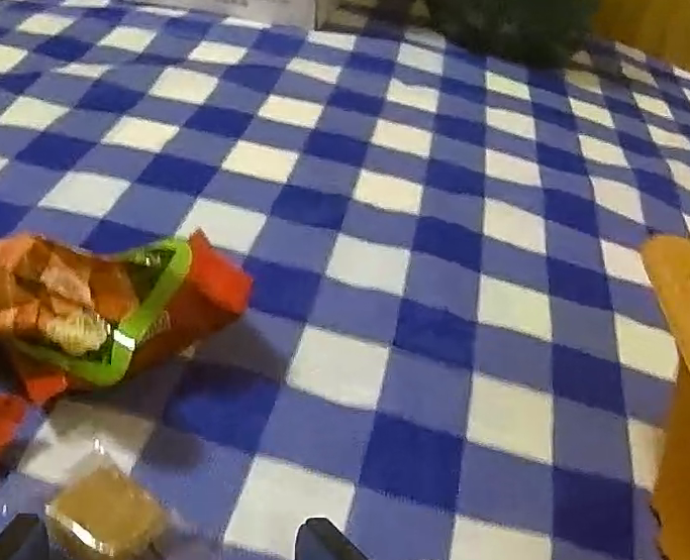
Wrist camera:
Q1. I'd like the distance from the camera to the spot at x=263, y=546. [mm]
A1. 168 millimetres

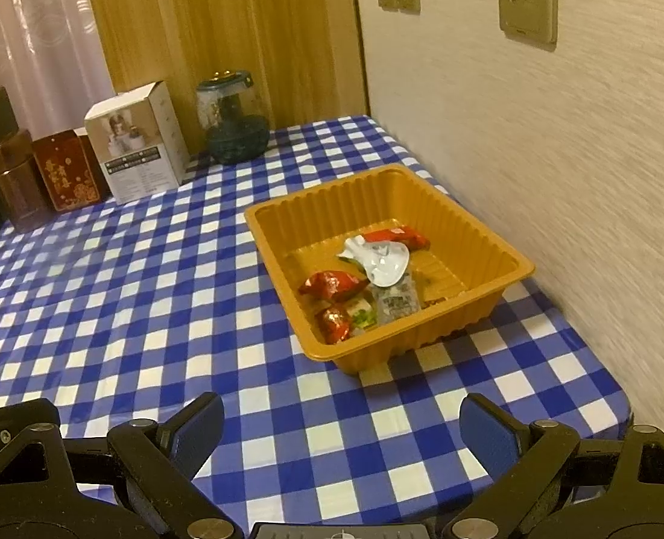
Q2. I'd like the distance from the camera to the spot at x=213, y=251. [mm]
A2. 594 millimetres

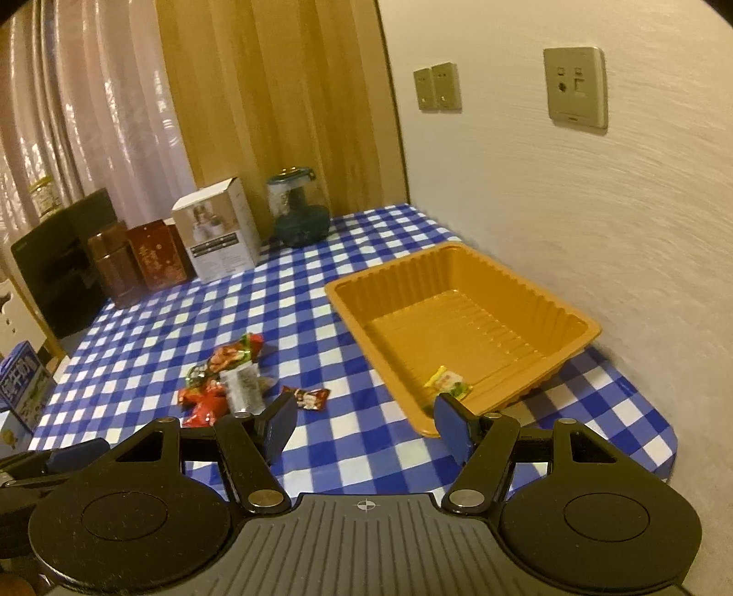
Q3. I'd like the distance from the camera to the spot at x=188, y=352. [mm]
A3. 496 millimetres

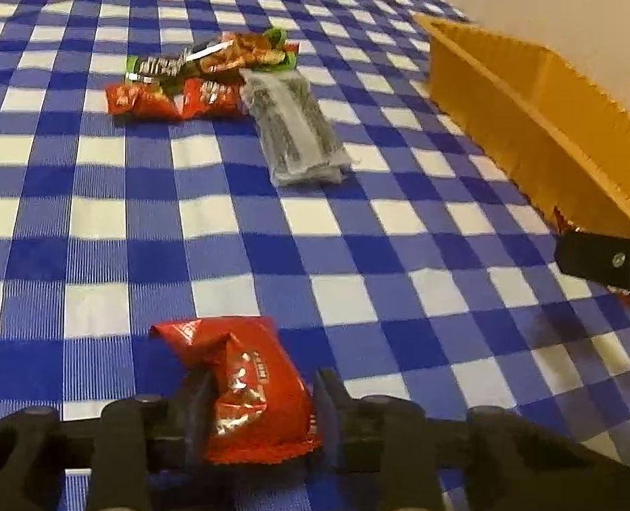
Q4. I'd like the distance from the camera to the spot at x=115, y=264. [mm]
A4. 210 millimetres

